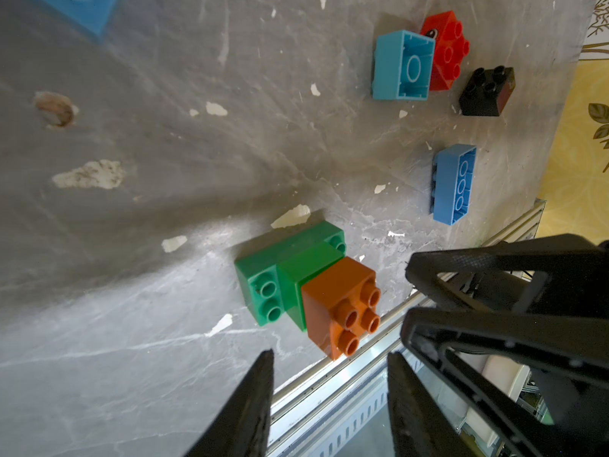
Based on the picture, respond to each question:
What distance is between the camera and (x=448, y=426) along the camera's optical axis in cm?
6.0

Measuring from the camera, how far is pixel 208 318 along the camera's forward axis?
14.5 centimetres

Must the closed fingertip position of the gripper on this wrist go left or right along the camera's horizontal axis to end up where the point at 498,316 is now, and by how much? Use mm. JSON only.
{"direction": "right", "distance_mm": 71}

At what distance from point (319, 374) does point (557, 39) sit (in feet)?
1.57

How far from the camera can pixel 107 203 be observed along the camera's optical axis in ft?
0.34

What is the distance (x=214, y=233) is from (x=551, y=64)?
1.540ft

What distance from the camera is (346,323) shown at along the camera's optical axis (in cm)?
11.2

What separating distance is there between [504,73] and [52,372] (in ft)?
1.06

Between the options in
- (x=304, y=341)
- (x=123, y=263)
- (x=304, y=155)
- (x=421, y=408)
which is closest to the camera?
(x=421, y=408)

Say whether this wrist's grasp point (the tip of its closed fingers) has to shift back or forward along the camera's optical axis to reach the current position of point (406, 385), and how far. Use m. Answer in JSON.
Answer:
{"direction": "back", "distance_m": 0.022}

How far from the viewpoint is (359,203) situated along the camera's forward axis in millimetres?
183

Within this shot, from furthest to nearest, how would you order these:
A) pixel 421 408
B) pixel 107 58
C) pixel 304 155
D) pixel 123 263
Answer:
pixel 304 155
pixel 123 263
pixel 107 58
pixel 421 408

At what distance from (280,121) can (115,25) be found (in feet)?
0.22

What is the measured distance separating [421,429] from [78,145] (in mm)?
134

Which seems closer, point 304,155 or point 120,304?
point 120,304

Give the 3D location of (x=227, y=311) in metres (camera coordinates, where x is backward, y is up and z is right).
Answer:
(-0.149, -0.043, -0.043)

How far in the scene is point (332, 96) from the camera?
0.471 ft

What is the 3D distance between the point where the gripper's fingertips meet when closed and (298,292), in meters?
0.04

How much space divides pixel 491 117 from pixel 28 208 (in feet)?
1.17

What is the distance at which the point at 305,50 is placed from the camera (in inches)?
5.01

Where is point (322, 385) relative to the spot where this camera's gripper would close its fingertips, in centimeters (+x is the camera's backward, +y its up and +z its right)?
(-12.7, -7.9, 0.8)

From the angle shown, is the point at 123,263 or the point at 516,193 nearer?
the point at 123,263

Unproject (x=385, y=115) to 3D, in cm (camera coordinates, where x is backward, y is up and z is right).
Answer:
(-17.1, 7.4, 5.7)

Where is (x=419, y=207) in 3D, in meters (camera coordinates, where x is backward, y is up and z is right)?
(-0.229, 0.019, 0.108)

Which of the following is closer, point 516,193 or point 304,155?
point 304,155

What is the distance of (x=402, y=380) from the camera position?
0.250 ft

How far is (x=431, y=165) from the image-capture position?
22.0 cm
